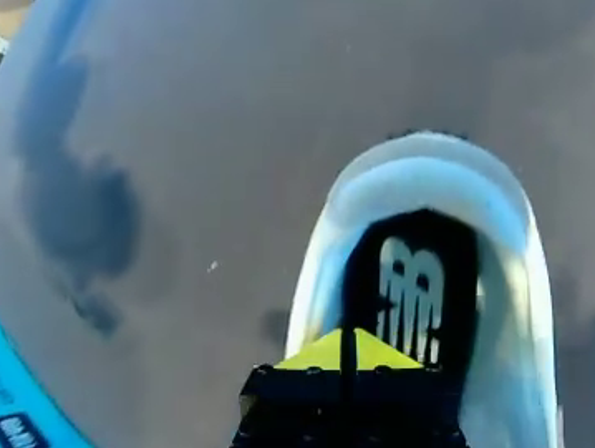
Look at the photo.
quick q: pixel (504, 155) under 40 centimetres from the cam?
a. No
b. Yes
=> b.
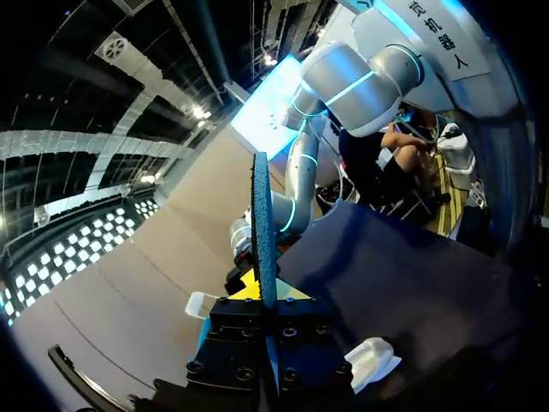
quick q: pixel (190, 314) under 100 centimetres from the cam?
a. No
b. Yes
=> a.
